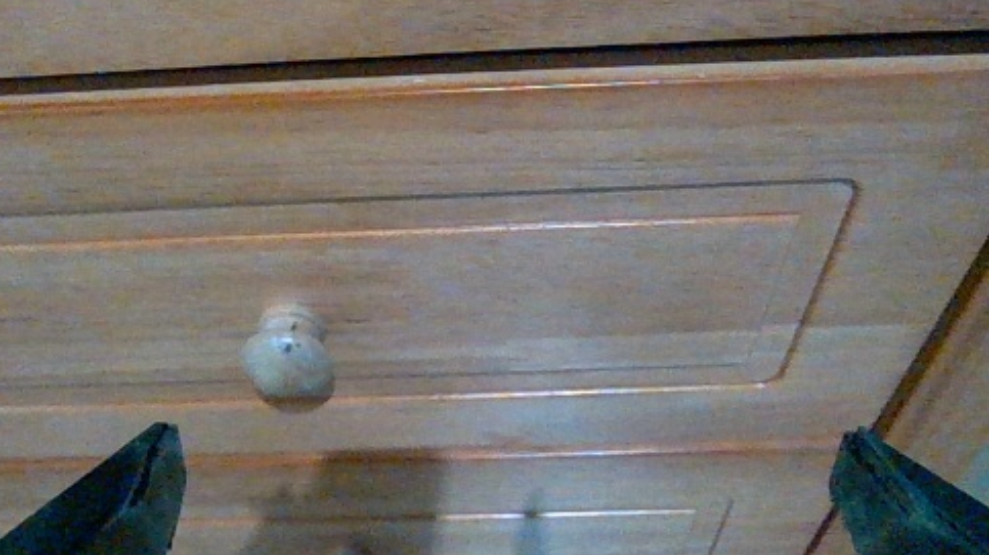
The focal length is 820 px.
Suppose the robot wants the knob at (285, 359) to leave its view as fast as possible. Should it rotate the camera left or right? right
Laying a cloth over one half of the frame, right or left, which half leaves the knob at (285, 359) covered? left
